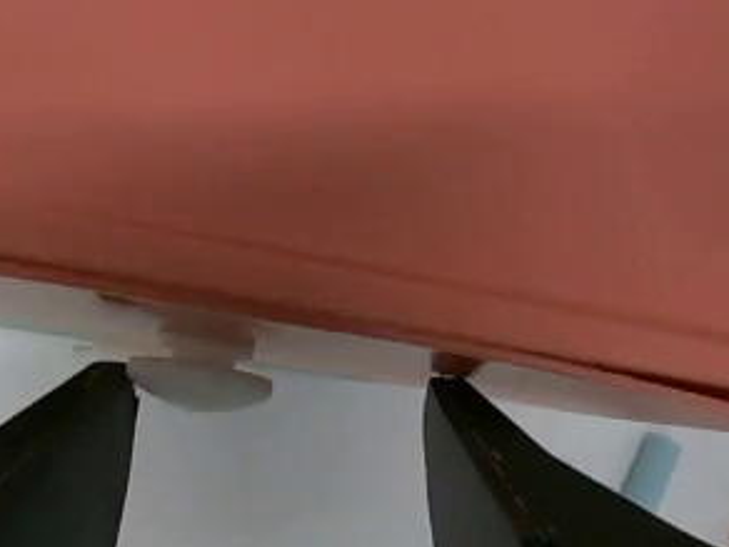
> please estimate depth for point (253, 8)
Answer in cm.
Approximately 11.5 cm.
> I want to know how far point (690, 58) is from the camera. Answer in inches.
5.3 in or so.
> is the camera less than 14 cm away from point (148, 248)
Yes.
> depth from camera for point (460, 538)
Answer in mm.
Close to 113 mm.
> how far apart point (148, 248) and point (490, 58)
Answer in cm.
That's roughly 4.9 cm.
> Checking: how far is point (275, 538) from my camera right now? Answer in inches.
Looks like 13.0 in.
